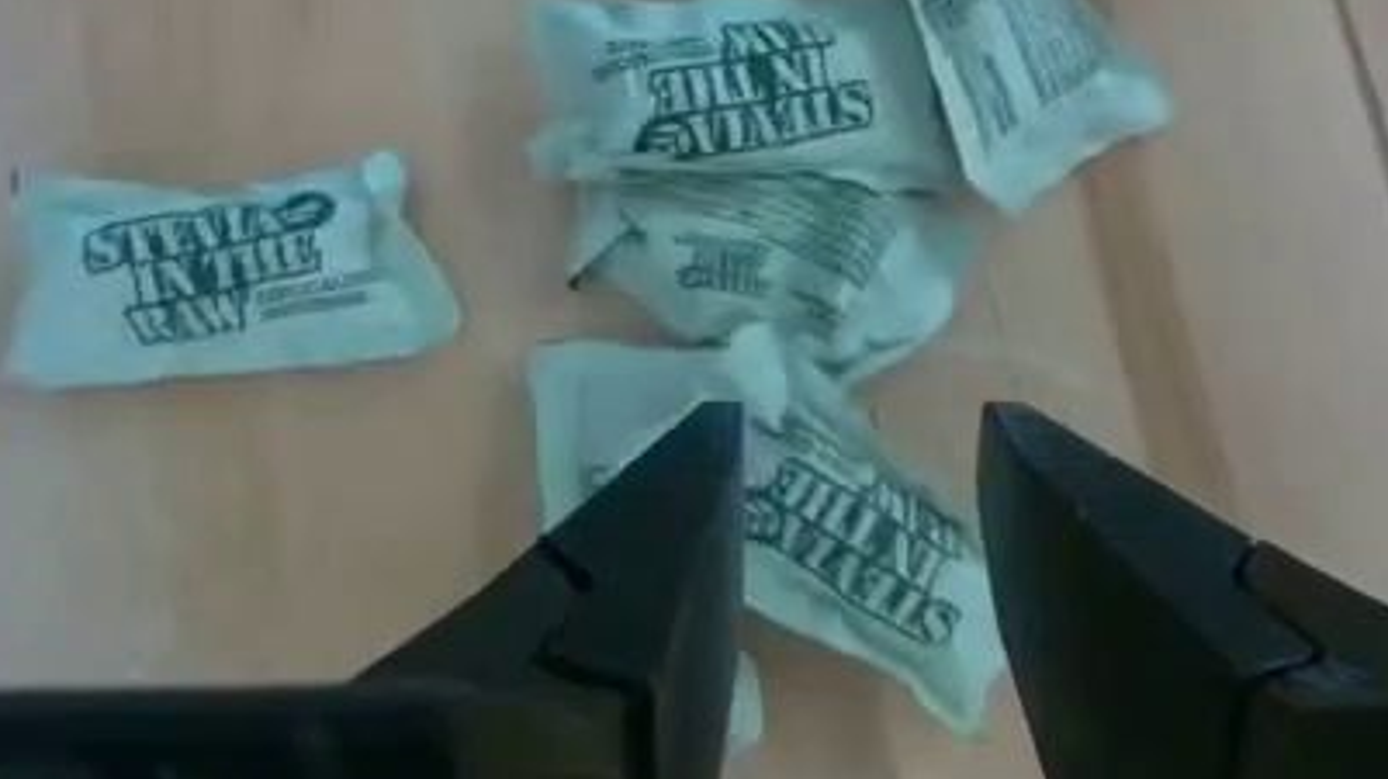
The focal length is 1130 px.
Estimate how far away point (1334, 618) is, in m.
0.065
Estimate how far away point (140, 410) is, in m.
0.155
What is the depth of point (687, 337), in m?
0.151
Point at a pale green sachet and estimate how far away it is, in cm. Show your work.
Pixel: (199, 282)
Edge pixels: (30, 284), (427, 256)
Size in the image = sqrt((427 - 30)^2 + (284 - 256)^2) = 398 px
True size: about 5.1 cm
Distance from the camera = focal length * true size / size in the image = 1130 * 5.1 / 398 = 14.5 cm
